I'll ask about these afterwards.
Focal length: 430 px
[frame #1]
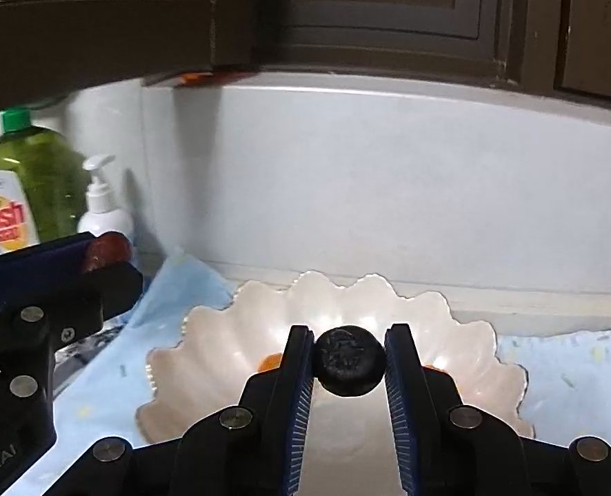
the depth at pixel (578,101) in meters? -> Its depth is about 0.355 m.
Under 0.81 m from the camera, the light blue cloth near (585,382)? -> yes
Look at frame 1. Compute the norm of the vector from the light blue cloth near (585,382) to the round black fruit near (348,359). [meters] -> My estimate is 0.349 m.
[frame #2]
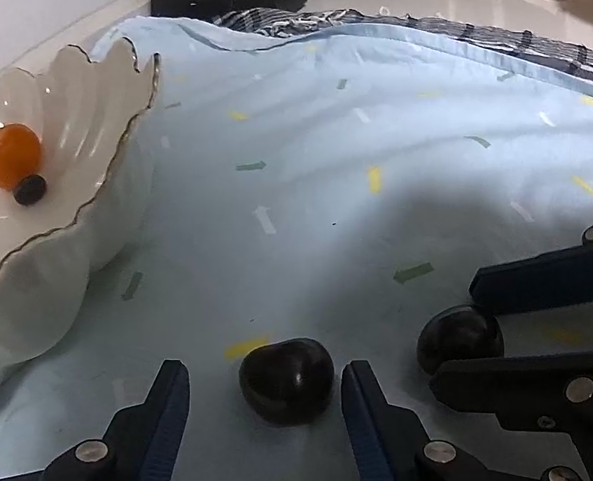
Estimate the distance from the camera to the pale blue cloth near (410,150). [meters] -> Close to 0.212 m.
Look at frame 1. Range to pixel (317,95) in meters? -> 0.352 m or so.
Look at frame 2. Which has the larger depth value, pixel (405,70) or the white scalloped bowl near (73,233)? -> Farther: pixel (405,70)
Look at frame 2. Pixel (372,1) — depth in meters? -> It's about 0.435 m away.
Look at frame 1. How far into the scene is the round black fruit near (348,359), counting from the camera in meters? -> It's about 0.114 m away.
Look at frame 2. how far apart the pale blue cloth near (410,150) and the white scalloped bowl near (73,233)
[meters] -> They're about 0.163 m apart.
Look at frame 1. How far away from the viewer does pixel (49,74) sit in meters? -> Pixel (49,74) sits about 0.199 m away.
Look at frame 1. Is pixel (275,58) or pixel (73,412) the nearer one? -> Pretty sure it's pixel (73,412).
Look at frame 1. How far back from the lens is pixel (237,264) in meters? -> The depth is 0.451 m.
